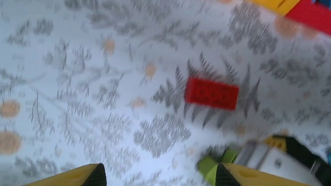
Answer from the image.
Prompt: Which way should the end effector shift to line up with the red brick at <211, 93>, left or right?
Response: right

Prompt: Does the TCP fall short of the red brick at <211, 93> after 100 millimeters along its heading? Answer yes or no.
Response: yes

